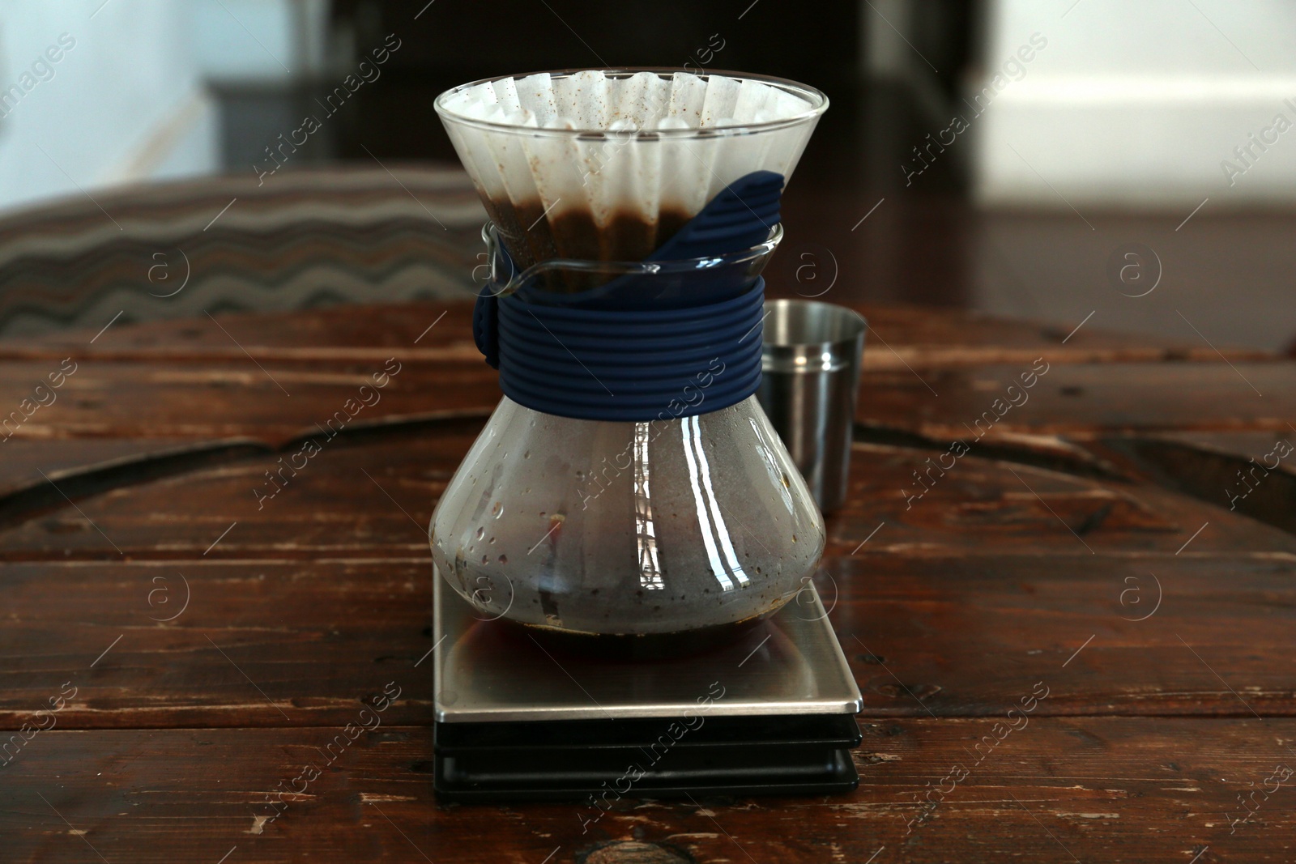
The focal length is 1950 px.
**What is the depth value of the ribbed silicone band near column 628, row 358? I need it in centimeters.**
Around 63.2 cm.

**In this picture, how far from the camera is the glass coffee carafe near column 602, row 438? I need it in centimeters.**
Roughly 64.9 cm.

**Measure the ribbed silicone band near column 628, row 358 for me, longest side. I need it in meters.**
It measures roughly 0.089 m.

